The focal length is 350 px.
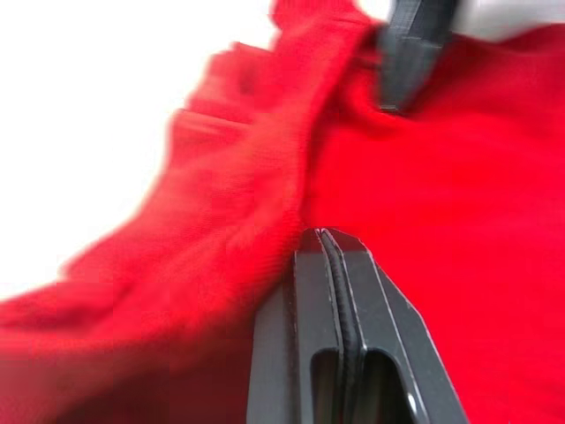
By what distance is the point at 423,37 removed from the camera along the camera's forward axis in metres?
0.124

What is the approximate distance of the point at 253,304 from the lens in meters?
0.069

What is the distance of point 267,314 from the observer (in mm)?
65

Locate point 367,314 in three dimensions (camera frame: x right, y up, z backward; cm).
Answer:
(1.5, -1.8, -6.1)

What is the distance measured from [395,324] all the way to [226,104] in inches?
4.93

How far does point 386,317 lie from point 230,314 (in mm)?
29

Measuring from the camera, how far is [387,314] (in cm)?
6.2

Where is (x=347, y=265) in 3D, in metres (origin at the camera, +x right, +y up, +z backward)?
(0.013, -0.011, -0.070)

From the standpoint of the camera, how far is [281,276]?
0.235 feet

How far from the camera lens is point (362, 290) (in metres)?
0.066

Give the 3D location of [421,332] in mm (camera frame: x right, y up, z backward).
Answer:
(25, -22, -61)

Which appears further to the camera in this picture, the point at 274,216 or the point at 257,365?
the point at 274,216

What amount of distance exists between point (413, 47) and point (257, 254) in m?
0.102

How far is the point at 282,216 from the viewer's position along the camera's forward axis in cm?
7.8

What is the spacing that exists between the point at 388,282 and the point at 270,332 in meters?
0.025

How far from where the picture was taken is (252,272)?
0.070m

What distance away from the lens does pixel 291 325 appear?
6.2 centimetres

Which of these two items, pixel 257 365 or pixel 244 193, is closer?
pixel 257 365

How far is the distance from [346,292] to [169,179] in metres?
0.092

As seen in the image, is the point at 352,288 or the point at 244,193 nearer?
the point at 352,288

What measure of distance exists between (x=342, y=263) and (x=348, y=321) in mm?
13
